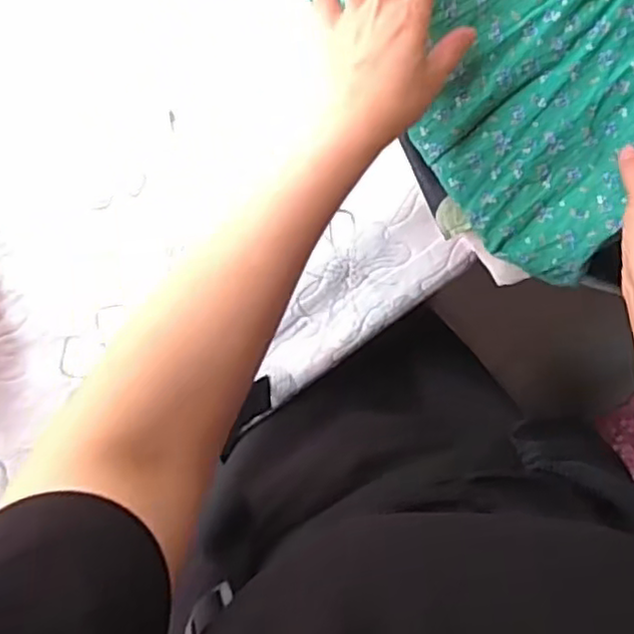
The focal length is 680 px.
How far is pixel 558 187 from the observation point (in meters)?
0.488

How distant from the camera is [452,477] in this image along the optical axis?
40.8 cm

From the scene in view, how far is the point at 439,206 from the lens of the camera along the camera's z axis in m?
0.547

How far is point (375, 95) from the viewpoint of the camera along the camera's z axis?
1.289 feet

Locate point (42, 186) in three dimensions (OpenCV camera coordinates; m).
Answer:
(-0.231, -0.122, 0.651)

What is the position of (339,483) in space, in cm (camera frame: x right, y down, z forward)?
(2.0, 9.4, 43.3)

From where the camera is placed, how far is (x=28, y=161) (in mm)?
646

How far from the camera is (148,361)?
0.337 metres

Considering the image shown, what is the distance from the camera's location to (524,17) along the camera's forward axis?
0.434 m

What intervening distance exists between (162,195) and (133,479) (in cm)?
37.0

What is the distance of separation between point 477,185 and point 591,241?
0.098 meters

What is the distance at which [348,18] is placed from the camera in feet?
1.358

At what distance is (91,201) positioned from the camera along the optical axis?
65.1cm

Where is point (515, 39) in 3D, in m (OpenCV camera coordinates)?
(0.141, -0.197, 0.442)
